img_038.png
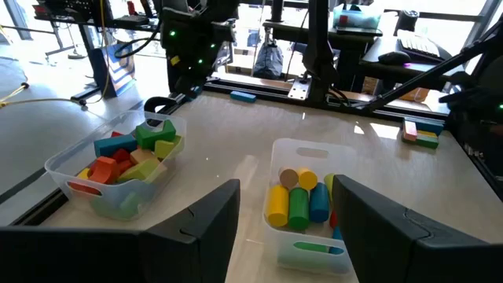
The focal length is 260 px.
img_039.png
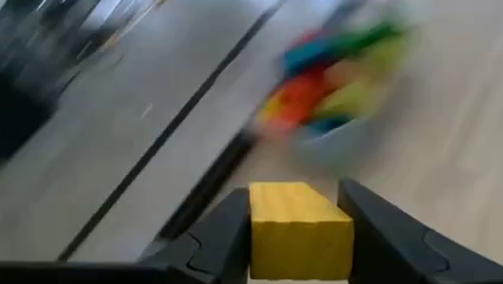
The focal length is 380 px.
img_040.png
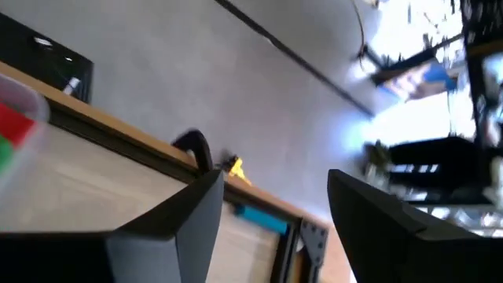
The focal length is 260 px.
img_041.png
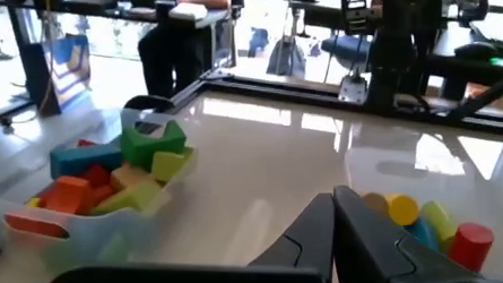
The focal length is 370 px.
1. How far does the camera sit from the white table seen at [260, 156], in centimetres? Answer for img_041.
54
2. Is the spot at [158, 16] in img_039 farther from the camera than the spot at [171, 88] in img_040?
Yes
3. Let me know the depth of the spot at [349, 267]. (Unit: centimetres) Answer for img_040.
45
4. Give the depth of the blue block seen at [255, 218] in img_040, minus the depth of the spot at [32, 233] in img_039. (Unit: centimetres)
-162
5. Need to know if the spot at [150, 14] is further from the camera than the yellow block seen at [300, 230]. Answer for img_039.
Yes
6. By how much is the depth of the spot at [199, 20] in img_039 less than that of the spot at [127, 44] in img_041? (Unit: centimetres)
90
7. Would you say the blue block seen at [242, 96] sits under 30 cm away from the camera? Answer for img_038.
No
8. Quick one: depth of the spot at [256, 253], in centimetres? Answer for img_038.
35
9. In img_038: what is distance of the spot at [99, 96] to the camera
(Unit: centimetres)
276
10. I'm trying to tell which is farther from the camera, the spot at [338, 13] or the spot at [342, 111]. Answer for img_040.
spot at [338, 13]
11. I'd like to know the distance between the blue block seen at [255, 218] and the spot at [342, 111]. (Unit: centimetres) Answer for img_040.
181
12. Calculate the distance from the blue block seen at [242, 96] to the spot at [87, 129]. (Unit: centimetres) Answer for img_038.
206
